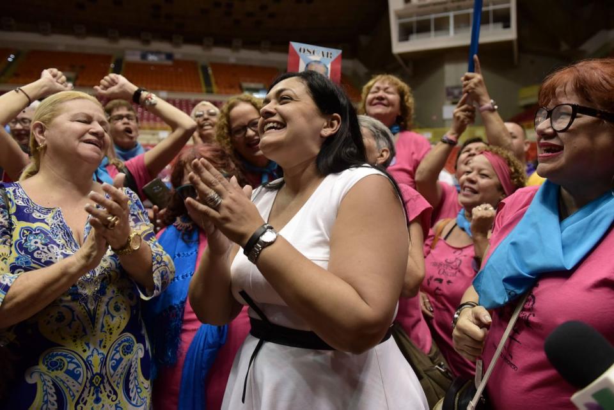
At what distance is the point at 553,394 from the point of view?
0.99 meters

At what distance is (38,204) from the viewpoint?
1496 mm

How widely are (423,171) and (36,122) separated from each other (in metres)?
1.78

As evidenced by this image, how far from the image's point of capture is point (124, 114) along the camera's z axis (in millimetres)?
3146

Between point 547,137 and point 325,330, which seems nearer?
point 325,330

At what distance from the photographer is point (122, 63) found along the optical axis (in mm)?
13336

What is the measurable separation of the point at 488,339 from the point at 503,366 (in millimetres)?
84

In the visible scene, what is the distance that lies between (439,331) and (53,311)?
1.55m

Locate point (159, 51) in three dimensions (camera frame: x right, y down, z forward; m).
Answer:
(-4.41, -4.59, 13.88)

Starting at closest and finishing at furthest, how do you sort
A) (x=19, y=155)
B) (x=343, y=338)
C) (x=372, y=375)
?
(x=343, y=338) < (x=372, y=375) < (x=19, y=155)

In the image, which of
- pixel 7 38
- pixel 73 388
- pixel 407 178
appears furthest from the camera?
pixel 7 38

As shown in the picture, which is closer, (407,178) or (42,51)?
(407,178)

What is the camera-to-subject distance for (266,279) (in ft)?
3.31

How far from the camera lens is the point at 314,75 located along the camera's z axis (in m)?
1.31

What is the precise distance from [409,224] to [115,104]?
7.71 feet

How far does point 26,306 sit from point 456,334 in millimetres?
1201

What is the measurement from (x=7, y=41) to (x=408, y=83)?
1104cm

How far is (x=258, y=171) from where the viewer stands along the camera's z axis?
2428 mm

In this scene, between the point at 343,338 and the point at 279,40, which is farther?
the point at 279,40

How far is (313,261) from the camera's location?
1039 millimetres

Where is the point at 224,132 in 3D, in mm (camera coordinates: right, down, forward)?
(-443, -387, 2486)

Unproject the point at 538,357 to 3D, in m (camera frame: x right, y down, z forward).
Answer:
(0.51, 0.34, 1.03)

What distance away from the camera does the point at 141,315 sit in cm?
163
